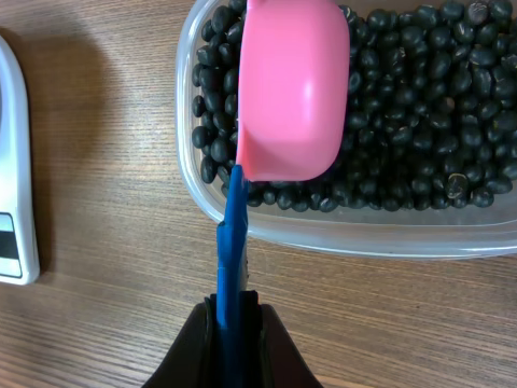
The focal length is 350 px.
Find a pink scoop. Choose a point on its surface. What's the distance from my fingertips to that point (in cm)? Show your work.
Where the fingertips would meet: pixel (235, 321), depth ≈ 9.5 cm
Pink scoop: pixel (296, 37), depth ≈ 11.6 cm
Ahead = object depth - fingertip depth = 11.6 - 9.5 = 2.1 cm
Right of the fingertips ≈ 2.0 cm
Down from the fingertips ≈ -8.7 cm
Total distance = √(ahead² + right² + down²) = √(2.1² + 2.0² + (-8.7)²) = 9.2 cm
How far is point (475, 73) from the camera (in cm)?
15.1
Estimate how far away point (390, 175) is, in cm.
16.3
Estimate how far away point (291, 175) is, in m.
0.128
